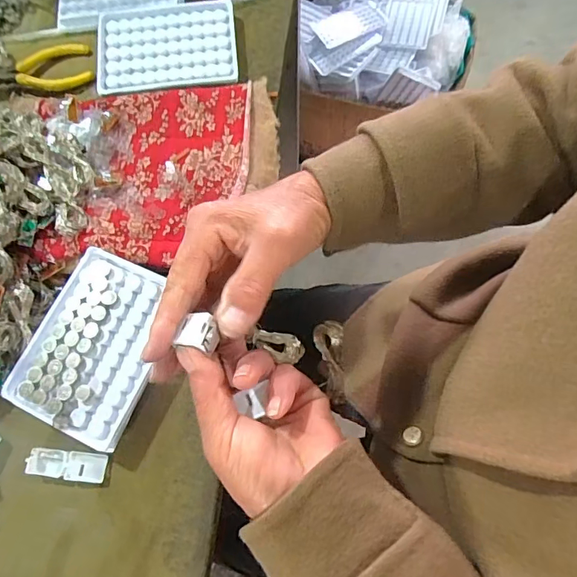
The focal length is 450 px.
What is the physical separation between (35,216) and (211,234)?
18.7 centimetres

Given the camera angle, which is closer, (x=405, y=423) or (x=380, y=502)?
(x=380, y=502)

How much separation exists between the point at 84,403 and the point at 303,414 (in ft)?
0.528

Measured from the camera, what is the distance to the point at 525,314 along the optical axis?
228 millimetres

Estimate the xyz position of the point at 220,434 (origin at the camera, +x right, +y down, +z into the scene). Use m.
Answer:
(-0.036, 0.077, 0.234)

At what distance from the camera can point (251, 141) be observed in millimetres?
377

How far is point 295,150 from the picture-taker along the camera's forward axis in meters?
0.791

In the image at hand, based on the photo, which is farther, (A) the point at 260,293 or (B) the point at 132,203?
(B) the point at 132,203

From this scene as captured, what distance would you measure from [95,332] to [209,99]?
22.2 cm

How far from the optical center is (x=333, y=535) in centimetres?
21.9

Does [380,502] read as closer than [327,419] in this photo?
Yes

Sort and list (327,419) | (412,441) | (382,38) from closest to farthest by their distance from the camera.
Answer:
(327,419) → (412,441) → (382,38)

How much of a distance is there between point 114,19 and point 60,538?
0.452 m

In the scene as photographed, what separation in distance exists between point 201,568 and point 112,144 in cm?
34.0

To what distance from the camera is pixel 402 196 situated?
28.6cm

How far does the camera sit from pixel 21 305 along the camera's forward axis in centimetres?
32.9

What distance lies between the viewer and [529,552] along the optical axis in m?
0.212

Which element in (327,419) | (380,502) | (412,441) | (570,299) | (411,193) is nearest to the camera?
(570,299)

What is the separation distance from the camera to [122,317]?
0.332 metres

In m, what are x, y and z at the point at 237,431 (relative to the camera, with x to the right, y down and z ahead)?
(-0.027, 0.075, 0.233)

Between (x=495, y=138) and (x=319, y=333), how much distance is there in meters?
0.164

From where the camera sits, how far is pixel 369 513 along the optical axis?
0.744 ft

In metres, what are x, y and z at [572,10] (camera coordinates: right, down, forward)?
(0.774, -0.759, 1.284)
